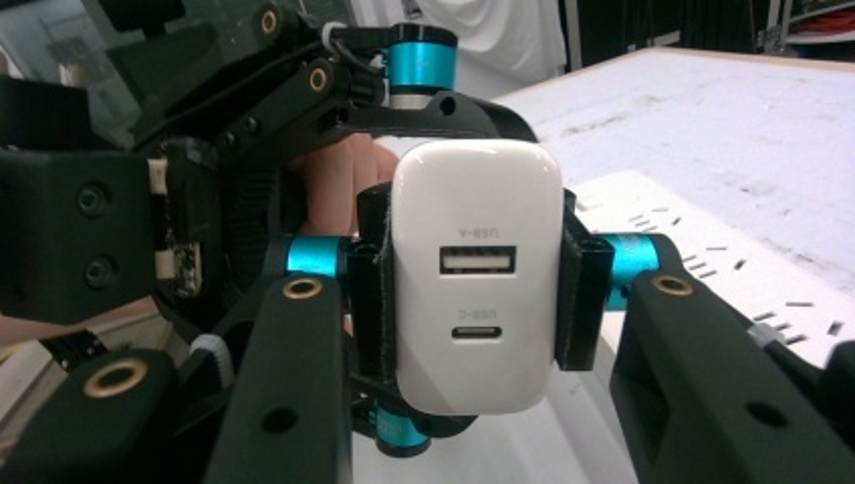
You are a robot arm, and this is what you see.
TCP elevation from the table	0.099 metres
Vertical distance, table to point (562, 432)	0.000 metres
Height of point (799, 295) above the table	0.029 metres
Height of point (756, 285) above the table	0.030 metres
